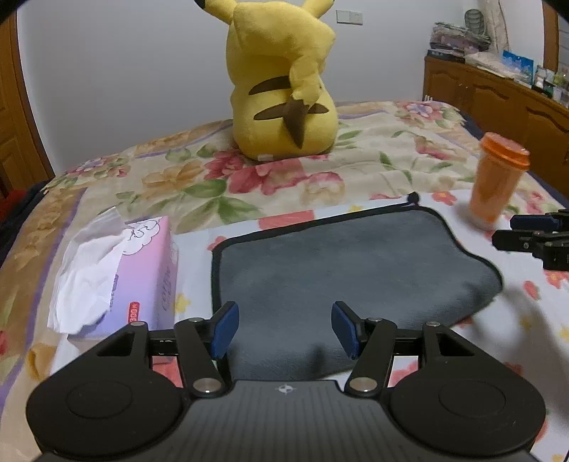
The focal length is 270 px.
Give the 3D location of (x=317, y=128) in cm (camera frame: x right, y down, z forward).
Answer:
(5.9, -23.1, 48.1)

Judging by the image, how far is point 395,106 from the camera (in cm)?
77.6

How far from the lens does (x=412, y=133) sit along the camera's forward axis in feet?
2.10

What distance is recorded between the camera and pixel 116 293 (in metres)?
0.19

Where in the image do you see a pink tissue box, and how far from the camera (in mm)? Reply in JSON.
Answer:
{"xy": [117, 277], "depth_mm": 200}

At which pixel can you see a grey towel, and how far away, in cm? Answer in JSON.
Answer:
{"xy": [349, 263], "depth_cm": 27.3}

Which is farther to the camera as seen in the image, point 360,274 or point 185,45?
point 185,45

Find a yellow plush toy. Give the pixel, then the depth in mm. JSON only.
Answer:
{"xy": [285, 82], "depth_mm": 433}

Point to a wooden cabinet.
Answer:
(498, 96)

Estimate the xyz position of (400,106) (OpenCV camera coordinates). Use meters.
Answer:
(0.403, -0.493, 0.782)

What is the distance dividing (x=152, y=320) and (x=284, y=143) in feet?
1.33

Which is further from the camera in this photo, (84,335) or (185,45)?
(185,45)

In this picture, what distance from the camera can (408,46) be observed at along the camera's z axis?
3.997 ft

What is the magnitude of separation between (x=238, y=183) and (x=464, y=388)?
45.7 centimetres

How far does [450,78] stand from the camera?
1165 mm

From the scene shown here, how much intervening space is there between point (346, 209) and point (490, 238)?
225mm

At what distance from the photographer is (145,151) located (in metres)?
0.63

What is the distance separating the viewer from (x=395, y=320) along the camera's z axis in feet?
0.68

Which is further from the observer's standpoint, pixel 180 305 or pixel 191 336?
pixel 180 305

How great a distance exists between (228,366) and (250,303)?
0.07 m

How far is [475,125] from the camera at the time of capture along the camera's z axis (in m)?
0.72
